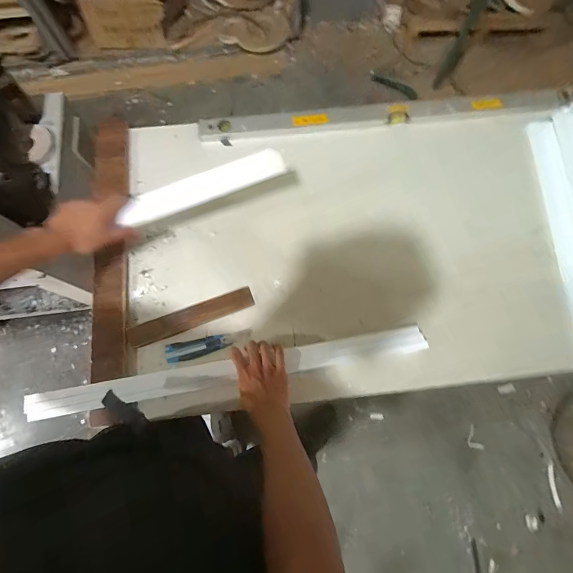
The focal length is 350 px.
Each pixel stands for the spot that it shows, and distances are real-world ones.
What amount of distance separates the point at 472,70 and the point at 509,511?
2283mm

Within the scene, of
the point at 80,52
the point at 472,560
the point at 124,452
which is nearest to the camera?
the point at 124,452

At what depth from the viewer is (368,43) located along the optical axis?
1.94 m

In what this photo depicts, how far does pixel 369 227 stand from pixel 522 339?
0.40 meters

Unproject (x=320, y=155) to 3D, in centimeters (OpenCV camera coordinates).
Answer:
(8.4, -32.2, 84.3)

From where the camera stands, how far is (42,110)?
3.676ft

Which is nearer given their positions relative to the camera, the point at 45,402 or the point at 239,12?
the point at 45,402

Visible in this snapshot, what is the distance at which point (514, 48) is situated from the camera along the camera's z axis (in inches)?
77.27

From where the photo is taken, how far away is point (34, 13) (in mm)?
1668

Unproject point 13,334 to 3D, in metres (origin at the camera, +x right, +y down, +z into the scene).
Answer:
(-1.208, 0.210, 1.541)

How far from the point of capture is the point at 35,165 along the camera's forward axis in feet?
3.50

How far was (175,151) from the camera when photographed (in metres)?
0.83

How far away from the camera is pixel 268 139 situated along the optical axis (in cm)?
84.4

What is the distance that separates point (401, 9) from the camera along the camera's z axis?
181.4cm

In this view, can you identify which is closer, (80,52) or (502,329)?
(502,329)

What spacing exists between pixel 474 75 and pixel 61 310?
8.339ft

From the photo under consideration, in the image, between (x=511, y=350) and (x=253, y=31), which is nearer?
(x=511, y=350)

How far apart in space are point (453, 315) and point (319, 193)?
1.366ft

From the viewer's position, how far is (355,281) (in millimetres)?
795

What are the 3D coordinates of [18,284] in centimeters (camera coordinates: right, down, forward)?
(-79.6, -0.8, 103.0)

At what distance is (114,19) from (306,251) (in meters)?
1.82

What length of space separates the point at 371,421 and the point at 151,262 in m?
1.14

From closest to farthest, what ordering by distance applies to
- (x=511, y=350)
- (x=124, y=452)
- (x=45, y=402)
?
1. (x=124, y=452)
2. (x=45, y=402)
3. (x=511, y=350)
